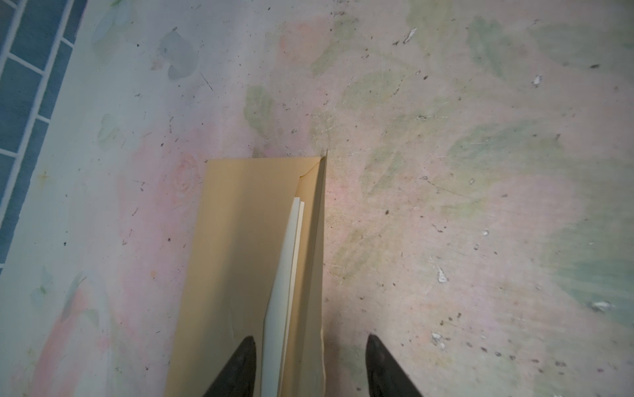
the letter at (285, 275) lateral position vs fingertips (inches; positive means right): -0.6
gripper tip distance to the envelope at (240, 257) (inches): 3.8
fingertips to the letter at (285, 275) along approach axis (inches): 2.5
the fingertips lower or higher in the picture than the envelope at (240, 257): lower
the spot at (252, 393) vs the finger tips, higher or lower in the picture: lower
